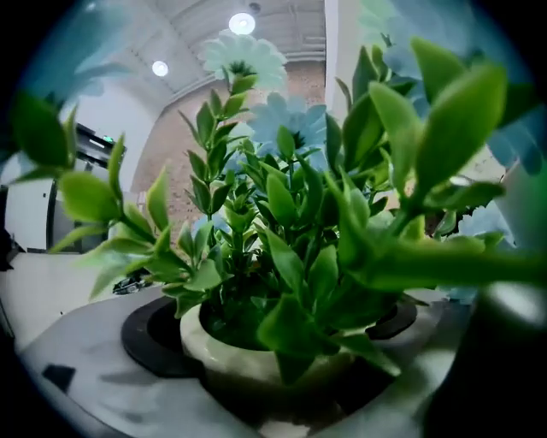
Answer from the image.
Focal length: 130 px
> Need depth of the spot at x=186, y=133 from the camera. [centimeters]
227.6 cm, roughly.
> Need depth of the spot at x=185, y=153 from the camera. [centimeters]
214.6 cm, roughly.
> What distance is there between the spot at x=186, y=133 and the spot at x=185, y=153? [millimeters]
Looks like 660 mm.
